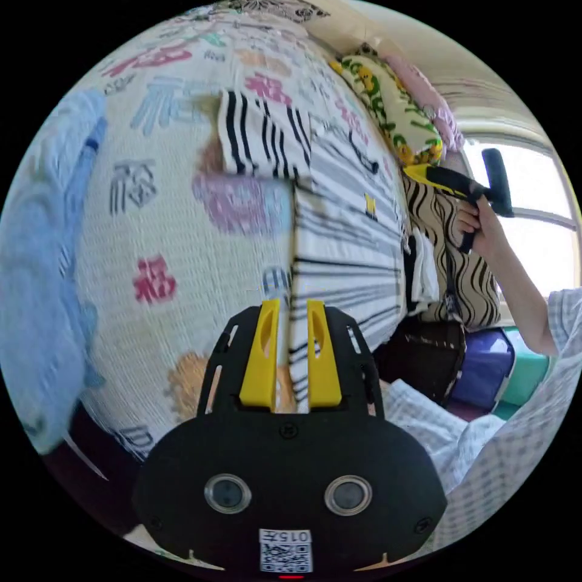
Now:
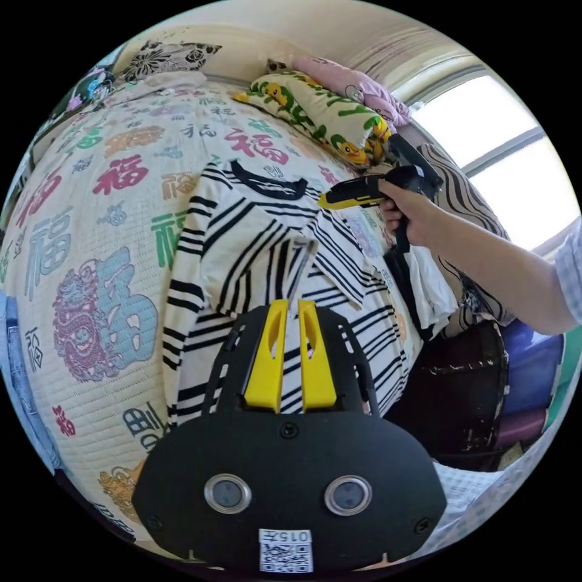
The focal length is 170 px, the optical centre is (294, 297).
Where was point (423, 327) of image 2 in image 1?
[412, 299]
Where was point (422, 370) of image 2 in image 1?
[400, 334]
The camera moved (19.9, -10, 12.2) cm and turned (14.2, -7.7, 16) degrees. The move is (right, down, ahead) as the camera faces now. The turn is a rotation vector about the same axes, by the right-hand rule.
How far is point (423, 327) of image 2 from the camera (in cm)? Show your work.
Match in image 1: (412, 299)
Lens distortion: too large to triangulate
Estimated depth: about 46.5 cm
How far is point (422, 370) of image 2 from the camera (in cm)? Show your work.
Match in image 1: (400, 334)
Lens distortion: too large to triangulate
Estimated depth: about 53.4 cm
